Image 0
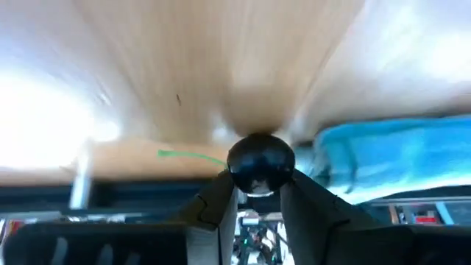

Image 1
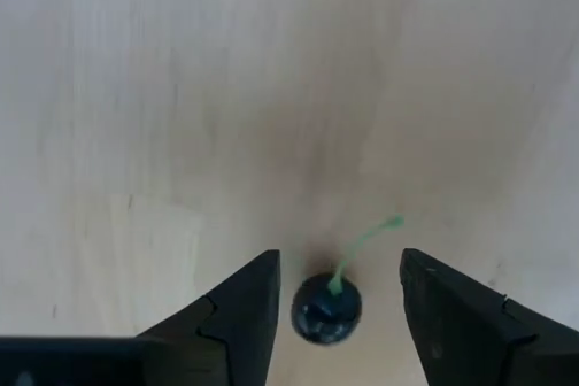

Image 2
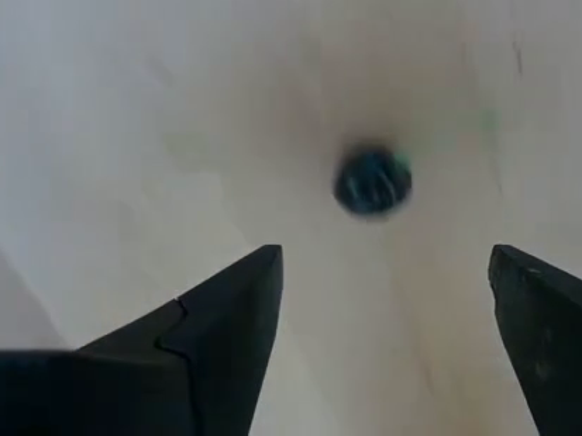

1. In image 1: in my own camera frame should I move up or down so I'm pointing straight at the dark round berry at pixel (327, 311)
Down.
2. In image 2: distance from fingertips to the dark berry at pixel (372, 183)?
5.4 centimetres.
